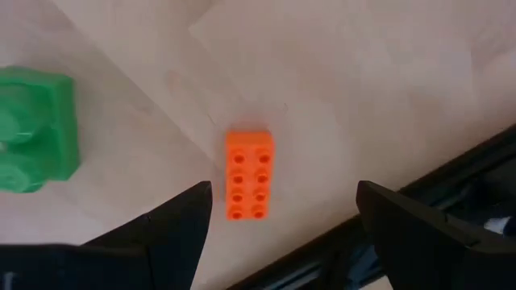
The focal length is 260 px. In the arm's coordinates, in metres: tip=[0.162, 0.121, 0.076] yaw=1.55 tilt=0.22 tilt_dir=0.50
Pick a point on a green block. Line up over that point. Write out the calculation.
Green block: at (34, 129)
Going straight down, the gripper lands at: (261, 110)
Offset right in the picture ≈ -0.124 m
Offset up in the picture ≈ 0.008 m (measured in the arm's xy plane; from this camera angle, the point appears below the landing spot)
Picture right, in the arm's axes = (cos(yaw), sin(yaw)) = (cos(1.55), sin(1.55)) = (0.021, 1.000)
Picture up, in the arm's axes = (-sin(yaw), cos(yaw)) = (-1.000, 0.021)
Move = offset right × picture right + offset up × picture up = -0.124 × (0.021, 1.000) + 0.008 × (-1.000, 0.021) = (-0.011, -0.124) m
Goal = tip + move = (0.162, 0.121) + (-0.011, -0.124) = (0.151, -0.003) m
Distance to move = √((-0.011)² + (-0.124)²) = 0.124 m
Lined up already (within 0.02 m)? 0.124 ≥ 0.02, so no
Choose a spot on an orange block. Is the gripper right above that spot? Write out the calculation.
Orange block: at (249, 175)
Going straight down, the gripper lands at: (261, 110)
Offset right in the picture ≈ -0.010 m
Offset up in the picture ≈ -0.035 m
Picture right, in the arm's axes = (cos(yaw), sin(yaw)) = (cos(1.55), sin(1.55)) = (0.021, 1.000)
Picture up, in the arm's axes = (-sin(yaw), cos(yaw)) = (-1.000, 0.021)
Move = offset right × picture right + offset up × picture up = -0.010 × (0.021, 1.000) + (-0.035) × (-1.000, 0.021) = (0.035, -0.011) m
Goal = tip + move = (0.162, 0.121) + (0.035, -0.011) = (0.197, 0.110) m
Distance to move = √(0.035² + (-0.011)²) = 0.037 m
Lined up (within 0.02 m)? 0.037 ≥ 0.02, so no
